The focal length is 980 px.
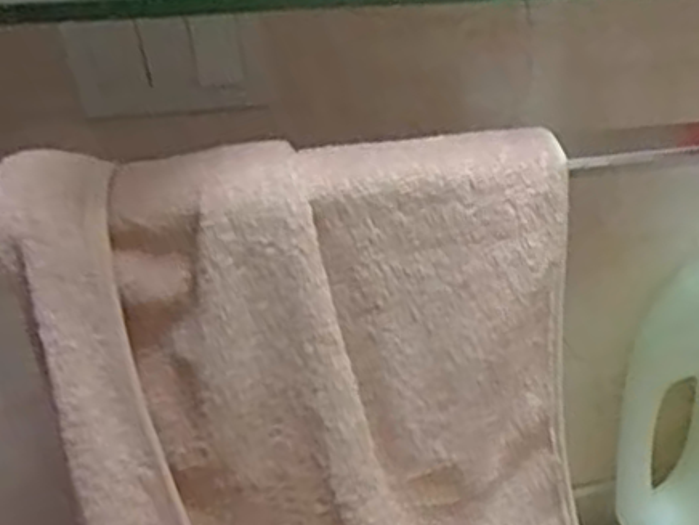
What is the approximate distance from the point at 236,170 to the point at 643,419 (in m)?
0.351

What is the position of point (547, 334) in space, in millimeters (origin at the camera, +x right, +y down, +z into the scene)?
(93, 34, 454)

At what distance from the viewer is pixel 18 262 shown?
39.9 cm

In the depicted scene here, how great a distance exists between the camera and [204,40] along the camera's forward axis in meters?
0.482

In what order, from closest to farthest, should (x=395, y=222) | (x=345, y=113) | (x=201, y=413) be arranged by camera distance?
(x=395, y=222)
(x=201, y=413)
(x=345, y=113)

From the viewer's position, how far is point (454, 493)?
526mm

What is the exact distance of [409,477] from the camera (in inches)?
20.43

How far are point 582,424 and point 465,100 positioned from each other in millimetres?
307

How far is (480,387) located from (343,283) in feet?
0.289

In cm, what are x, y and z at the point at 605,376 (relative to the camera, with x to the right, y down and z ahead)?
(18.4, 8.4, 69.0)

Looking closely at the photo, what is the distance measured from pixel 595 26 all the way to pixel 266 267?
0.718 ft

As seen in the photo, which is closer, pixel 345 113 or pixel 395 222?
pixel 395 222

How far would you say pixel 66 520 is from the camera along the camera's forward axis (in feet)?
2.407

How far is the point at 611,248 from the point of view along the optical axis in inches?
24.23

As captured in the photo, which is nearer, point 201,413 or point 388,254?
point 388,254

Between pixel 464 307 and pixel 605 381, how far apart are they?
0.975ft

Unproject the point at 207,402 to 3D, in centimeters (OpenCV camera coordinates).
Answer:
(-5.5, 5.9, 45.3)

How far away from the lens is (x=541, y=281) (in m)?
0.426

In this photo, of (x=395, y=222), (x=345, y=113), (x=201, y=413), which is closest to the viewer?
(x=395, y=222)

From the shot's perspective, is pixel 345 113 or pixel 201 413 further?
pixel 345 113

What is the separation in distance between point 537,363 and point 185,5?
0.777 feet

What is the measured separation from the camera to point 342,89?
519mm

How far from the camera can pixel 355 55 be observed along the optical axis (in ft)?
1.620
